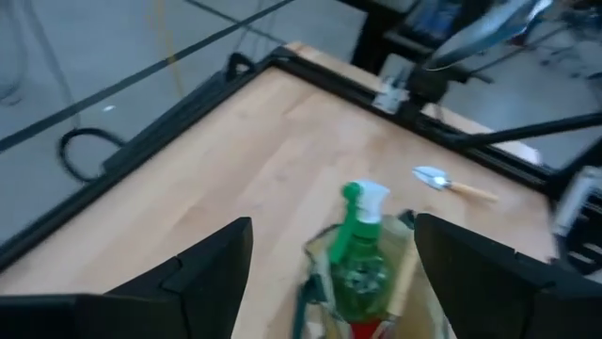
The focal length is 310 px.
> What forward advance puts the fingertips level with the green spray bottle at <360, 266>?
16.9 centimeters
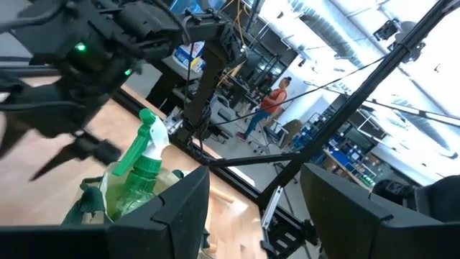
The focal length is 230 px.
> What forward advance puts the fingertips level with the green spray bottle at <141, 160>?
14.8 centimeters
